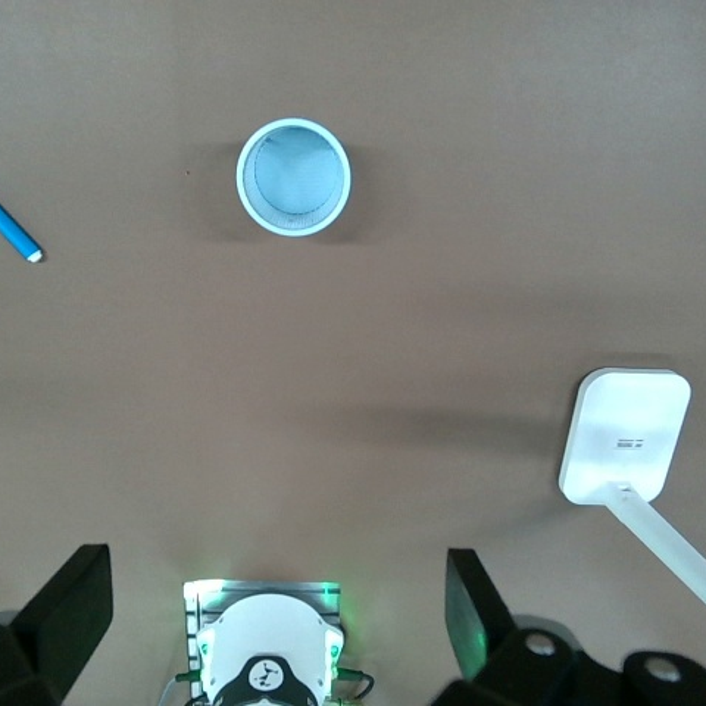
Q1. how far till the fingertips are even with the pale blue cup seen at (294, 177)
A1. Approx. 15.5 inches

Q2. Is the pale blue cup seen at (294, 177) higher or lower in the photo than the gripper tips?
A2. Higher

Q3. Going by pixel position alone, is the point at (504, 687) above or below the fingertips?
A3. Below

